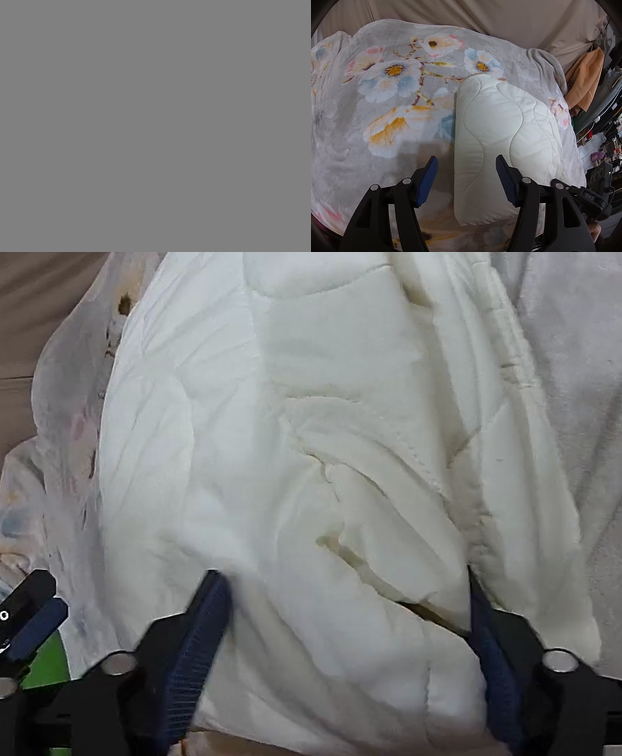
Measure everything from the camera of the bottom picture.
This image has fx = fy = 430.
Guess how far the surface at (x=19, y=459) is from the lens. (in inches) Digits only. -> 35.6
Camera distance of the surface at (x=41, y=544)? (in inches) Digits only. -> 34.5
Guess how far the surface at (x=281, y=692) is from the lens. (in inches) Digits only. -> 4.9
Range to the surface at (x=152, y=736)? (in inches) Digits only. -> 2.7
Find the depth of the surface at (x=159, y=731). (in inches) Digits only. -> 2.7
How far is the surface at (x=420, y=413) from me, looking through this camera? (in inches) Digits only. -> 4.4
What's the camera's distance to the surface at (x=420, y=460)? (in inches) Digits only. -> 4.4
